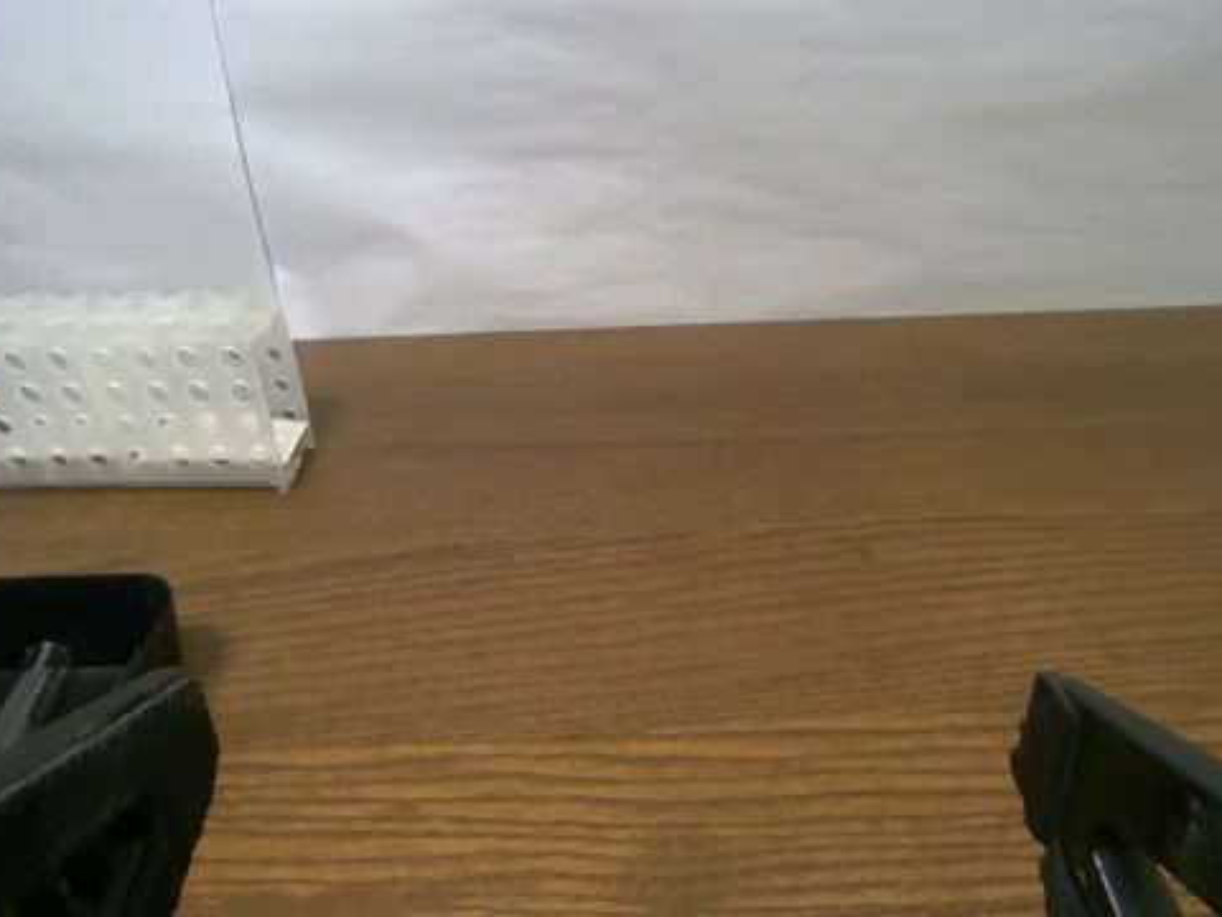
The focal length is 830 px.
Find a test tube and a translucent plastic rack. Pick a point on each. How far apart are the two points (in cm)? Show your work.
Test tube: at (47, 661), depth ≈ 32.7 cm
Translucent plastic rack: at (133, 390), depth ≈ 42.6 cm
Gap in the image plane ≈ 11.8 cm
Depth gap = 42.6 - 32.7 = 9.9 cm
Straight-line distance = sqrt(gap in the image plane^2 + depth gap^2) = sqrt(11.8^2 + 9.9^2) = 15.4 cm
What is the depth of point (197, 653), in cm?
34.6
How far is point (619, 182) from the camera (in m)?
0.570
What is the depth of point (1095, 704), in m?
0.083
